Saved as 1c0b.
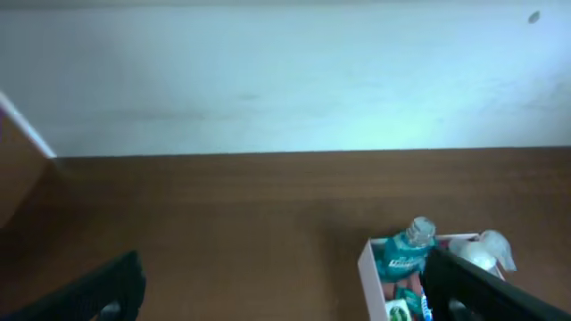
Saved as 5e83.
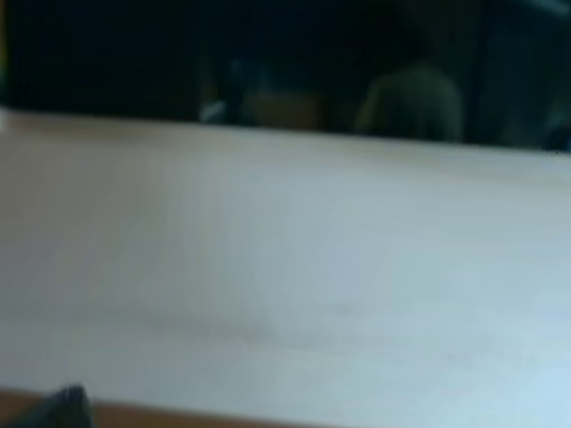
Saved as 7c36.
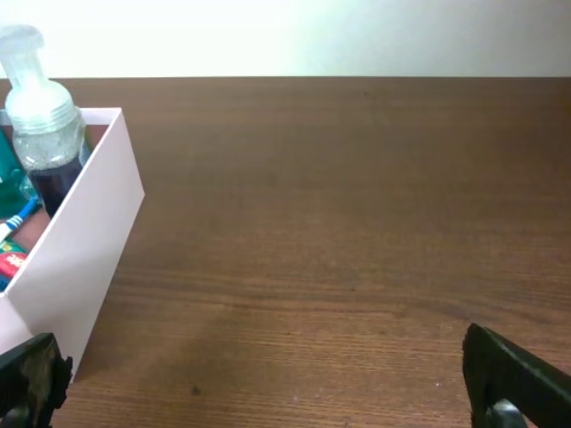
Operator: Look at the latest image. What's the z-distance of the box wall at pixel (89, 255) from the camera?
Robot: Approximately 0.252 meters
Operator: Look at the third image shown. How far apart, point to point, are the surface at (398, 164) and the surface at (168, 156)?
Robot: Approximately 0.251 meters
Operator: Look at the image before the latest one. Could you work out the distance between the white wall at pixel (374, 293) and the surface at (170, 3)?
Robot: Approximately 0.446 meters
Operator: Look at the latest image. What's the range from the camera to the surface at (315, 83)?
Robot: Approximately 0.573 meters
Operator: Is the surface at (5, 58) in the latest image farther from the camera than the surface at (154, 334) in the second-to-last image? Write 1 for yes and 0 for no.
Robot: 0
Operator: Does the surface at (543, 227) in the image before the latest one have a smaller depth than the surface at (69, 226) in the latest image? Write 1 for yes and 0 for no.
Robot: 0
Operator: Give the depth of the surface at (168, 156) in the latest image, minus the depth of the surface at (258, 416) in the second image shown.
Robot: -0.270 meters
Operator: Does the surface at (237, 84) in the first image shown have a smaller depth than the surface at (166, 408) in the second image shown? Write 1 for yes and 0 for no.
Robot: 1
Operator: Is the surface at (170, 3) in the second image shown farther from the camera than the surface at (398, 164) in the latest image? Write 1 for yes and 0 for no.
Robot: 1
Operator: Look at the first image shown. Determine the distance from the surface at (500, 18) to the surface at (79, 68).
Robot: Approximately 0.790 meters
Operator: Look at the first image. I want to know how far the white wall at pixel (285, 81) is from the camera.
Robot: Approximately 0.595 meters
